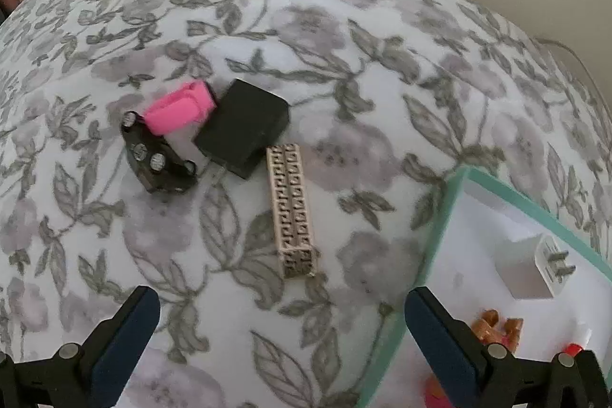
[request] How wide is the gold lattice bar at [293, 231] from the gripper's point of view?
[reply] 0.020 meters or so.
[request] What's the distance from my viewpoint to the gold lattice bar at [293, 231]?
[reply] 0.163 meters from the camera.
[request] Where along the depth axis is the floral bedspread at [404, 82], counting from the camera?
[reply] Depth: 0.201 meters.
